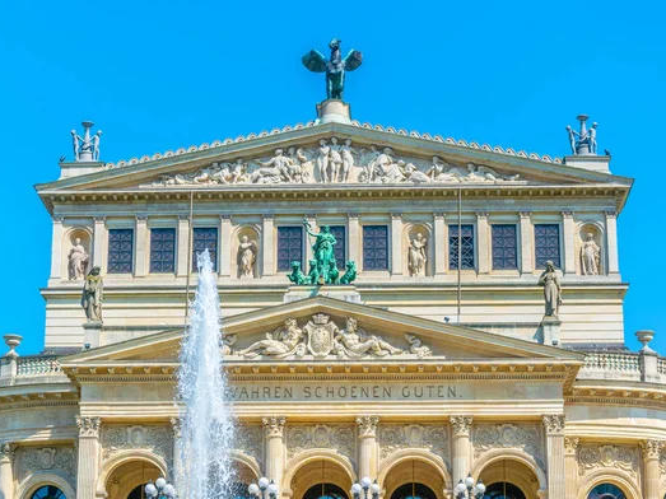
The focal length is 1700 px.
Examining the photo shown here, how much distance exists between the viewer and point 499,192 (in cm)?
6265

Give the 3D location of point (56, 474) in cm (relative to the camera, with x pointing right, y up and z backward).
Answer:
(-918, -747, -5649)

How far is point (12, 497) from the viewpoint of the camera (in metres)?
56.5

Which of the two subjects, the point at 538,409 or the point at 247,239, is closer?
the point at 538,409

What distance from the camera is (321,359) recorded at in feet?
176

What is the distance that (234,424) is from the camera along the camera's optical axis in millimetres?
53769

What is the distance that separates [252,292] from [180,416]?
9.04m

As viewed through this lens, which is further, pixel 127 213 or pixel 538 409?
pixel 127 213

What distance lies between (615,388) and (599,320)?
6660 mm

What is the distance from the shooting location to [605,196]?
6292 centimetres

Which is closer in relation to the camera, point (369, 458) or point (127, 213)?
point (369, 458)

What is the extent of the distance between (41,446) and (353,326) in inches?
454

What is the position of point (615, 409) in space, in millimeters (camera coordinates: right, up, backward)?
(9302, -5259, -56008)

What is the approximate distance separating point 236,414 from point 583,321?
48.5ft

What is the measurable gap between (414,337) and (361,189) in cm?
1015

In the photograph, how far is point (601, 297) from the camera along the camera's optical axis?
6192cm

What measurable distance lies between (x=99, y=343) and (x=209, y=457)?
551 centimetres

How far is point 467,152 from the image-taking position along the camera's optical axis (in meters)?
62.9

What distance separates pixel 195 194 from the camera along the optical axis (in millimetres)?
62917

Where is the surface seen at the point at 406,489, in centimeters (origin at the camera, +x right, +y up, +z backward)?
(244, -794, -5626)

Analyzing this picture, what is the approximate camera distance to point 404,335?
177 feet
